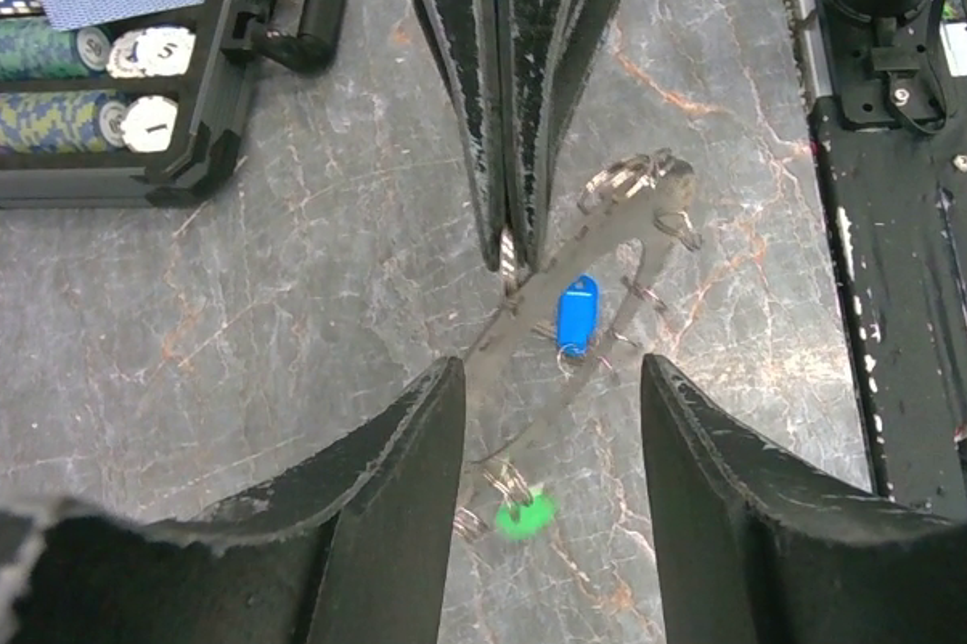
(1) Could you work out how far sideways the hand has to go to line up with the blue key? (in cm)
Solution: right by 1.5 cm
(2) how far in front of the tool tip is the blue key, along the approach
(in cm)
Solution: approx. 16.8 cm
